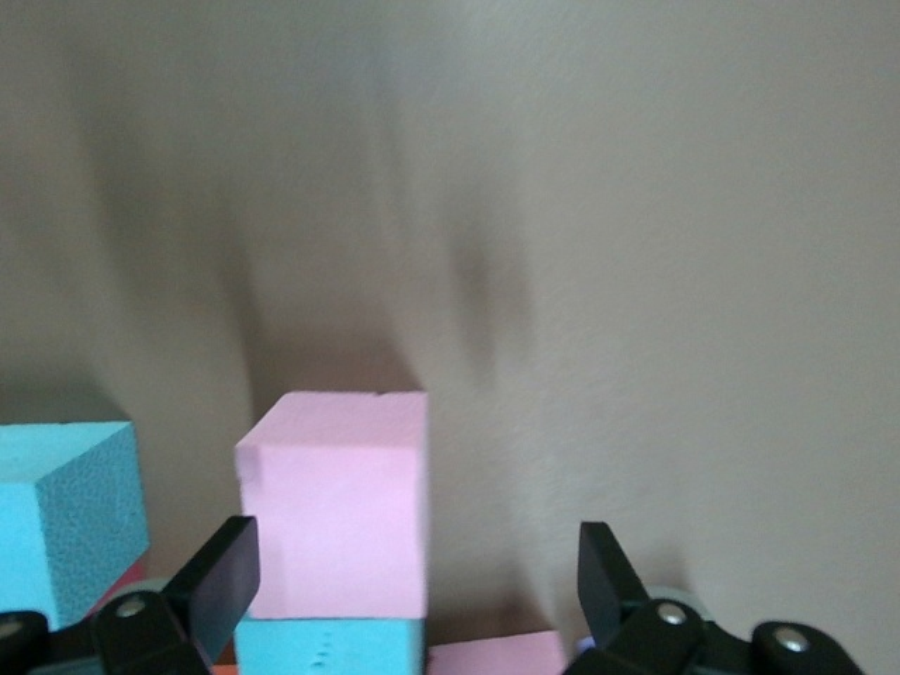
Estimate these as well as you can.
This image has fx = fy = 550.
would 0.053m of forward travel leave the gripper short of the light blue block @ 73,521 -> No.
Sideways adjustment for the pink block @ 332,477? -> Left by 0.028m.
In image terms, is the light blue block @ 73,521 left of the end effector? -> Yes.
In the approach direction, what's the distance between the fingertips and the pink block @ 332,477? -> 0.011m.
